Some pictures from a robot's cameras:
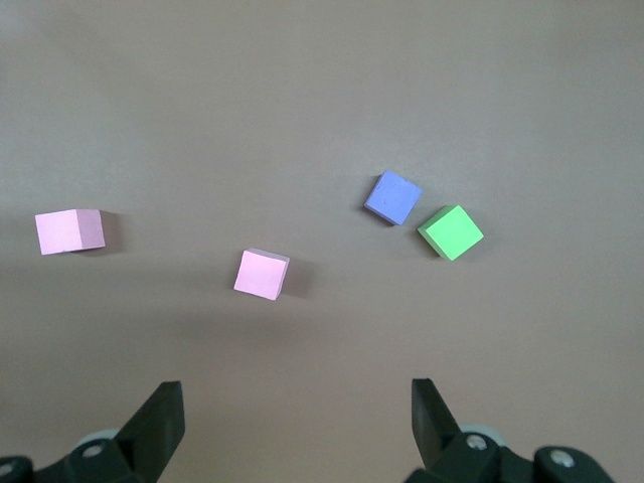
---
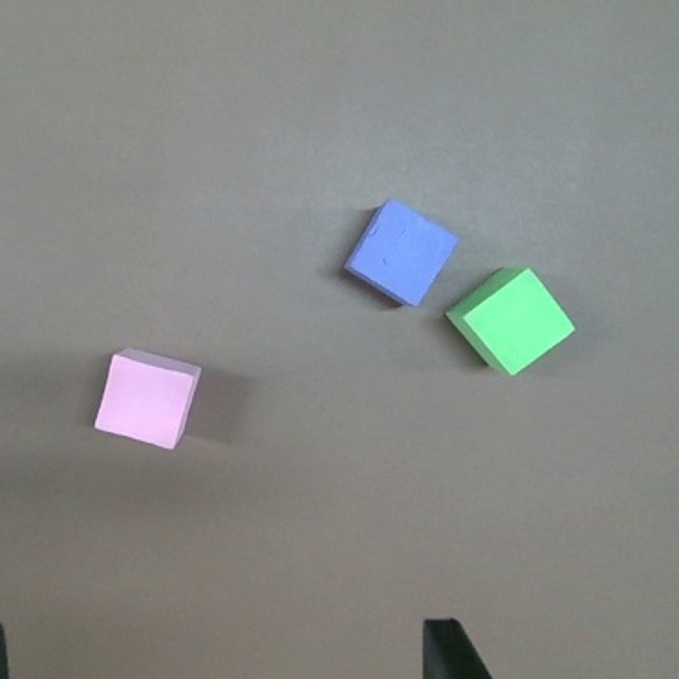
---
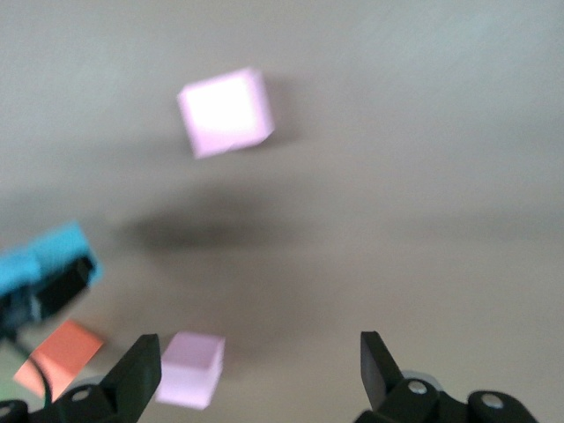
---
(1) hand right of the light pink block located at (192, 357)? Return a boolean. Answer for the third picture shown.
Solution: true
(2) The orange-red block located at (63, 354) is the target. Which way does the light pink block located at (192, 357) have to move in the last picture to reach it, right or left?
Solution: left
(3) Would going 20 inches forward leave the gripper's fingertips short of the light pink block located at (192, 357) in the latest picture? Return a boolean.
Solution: false
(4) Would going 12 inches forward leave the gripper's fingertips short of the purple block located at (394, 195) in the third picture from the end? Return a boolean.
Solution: true
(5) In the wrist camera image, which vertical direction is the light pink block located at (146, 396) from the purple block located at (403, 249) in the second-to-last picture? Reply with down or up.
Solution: down
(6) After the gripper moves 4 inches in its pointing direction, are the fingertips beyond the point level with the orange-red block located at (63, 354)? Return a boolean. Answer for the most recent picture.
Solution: false
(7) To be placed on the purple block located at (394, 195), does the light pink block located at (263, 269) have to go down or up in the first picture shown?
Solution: up
